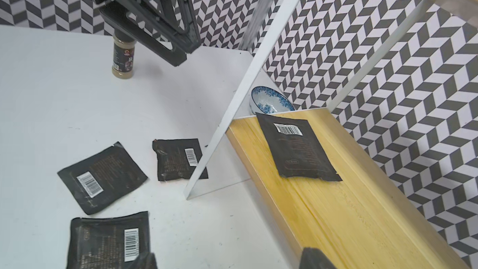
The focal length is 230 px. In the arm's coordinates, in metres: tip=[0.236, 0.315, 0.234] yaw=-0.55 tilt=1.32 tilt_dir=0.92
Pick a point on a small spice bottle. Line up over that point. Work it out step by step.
Small spice bottle: at (122, 59)
Going straight down, the gripper lands: below the image
Error right in the image ≈ -0.132 m
Error up in the image ≈ 0.374 m
Image right, in the arm's axes = (cos(yaw), sin(yaw)) = (cos(-0.55), sin(-0.55)) = (0.853, -0.523)
Image up, in the arm's axes = (-sin(yaw), cos(yaw)) = (0.523, 0.853)
Move = error right · image right + error up · image up = -0.132 · (0.853, -0.523) + 0.374 · (0.523, 0.853) = (0.083, 0.388) m
Goal = tip + move = (0.236, 0.315) + (0.083, 0.388) = (0.319, 0.703) m
Length of the move = √(0.083² + 0.388²) = 0.397 m
Lined up already (within 0.02 m)? 0.397 ≥ 0.02, so no
